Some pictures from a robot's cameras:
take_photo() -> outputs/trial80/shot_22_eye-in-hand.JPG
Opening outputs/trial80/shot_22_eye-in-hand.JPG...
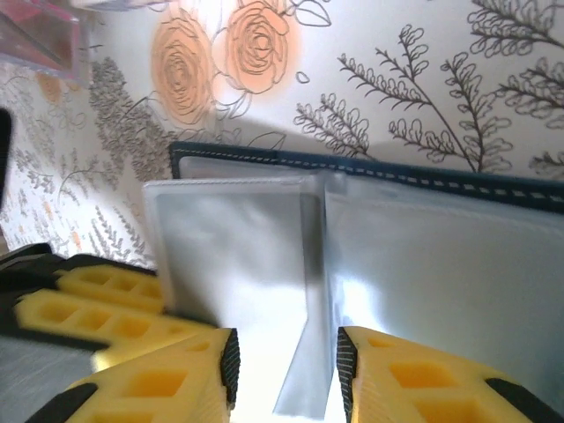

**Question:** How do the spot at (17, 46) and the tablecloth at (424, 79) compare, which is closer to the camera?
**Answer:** tablecloth at (424, 79)

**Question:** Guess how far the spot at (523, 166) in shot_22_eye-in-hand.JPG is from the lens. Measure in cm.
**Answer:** 7.1

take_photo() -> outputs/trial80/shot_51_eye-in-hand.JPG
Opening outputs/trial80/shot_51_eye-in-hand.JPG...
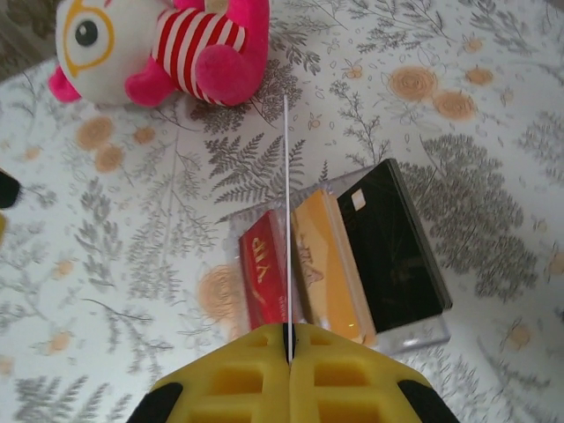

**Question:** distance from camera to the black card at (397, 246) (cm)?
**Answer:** 18.1

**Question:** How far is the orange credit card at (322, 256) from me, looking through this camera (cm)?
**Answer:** 19.7

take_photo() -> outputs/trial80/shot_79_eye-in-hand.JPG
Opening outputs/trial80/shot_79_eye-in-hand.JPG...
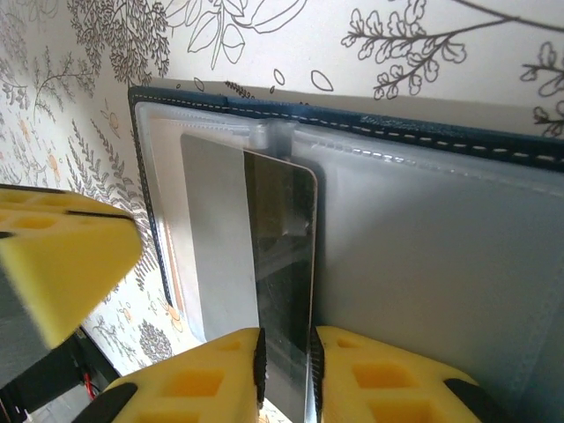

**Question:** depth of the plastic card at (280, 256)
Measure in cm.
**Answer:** 9.1

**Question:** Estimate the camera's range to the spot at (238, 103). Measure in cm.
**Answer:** 9.8

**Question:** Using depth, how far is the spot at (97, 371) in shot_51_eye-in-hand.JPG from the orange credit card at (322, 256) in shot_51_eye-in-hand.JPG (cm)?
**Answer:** 18.3

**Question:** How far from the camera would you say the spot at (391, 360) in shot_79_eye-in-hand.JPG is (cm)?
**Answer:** 7.0

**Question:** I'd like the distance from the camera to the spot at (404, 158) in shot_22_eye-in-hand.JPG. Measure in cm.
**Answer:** 8.6

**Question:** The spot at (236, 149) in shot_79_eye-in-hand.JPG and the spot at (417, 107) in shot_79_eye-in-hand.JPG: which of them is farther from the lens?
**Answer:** spot at (236, 149) in shot_79_eye-in-hand.JPG

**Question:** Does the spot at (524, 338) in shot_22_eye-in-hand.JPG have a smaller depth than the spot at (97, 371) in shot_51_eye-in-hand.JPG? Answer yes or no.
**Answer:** Yes

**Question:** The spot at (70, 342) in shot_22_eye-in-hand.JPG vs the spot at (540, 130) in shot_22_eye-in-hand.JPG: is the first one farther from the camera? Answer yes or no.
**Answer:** Yes

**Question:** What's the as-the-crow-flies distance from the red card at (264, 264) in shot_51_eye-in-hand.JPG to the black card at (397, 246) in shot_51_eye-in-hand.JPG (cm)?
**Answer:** 8.2

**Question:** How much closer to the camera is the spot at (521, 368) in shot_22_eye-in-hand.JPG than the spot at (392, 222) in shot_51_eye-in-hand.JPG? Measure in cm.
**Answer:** 10.9

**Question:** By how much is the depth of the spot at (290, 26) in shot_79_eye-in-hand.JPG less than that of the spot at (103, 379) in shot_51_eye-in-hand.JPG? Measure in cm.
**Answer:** 15.8

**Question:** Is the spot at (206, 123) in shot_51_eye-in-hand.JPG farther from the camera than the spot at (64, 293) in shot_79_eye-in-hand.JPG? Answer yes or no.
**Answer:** Yes

